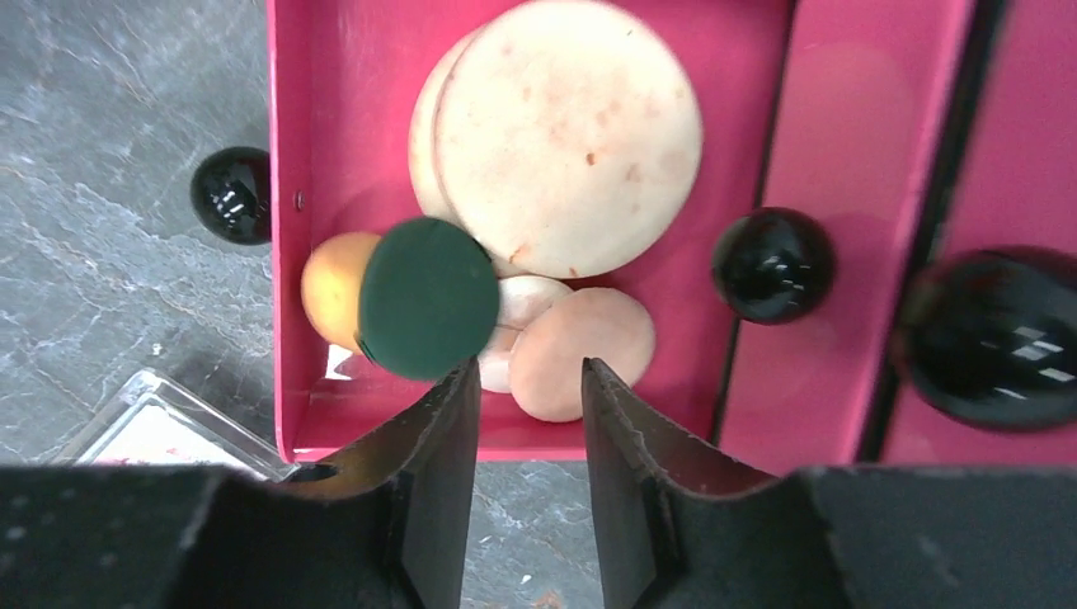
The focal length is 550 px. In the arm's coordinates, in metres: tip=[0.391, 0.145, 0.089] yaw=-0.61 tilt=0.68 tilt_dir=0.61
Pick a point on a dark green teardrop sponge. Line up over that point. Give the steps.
Dark green teardrop sponge: at (428, 294)
Where the gripper would land: (497, 324)
Gap right in the image ≈ -0.024 m
Gap up in the image ≈ 0.015 m
Image right, in the arm's axes = (cos(yaw), sin(yaw)) = (cos(-0.61), sin(-0.61)) = (0.820, -0.573)
Image up, in the arm's axes = (-sin(yaw), cos(yaw)) = (0.573, 0.820)
Move = gap right × image right + gap up × image up = -0.024 × (0.820, -0.573) + 0.015 × (0.573, 0.820) = (-0.011, 0.026) m
New position = tip + move = (0.391, 0.145) + (-0.011, 0.026) = (0.380, 0.171) m
Length of the move = √((-0.011)² + 0.026²) = 0.028 m
Already lined up (within 0.02 m)? 0.028 ≥ 0.02, so no
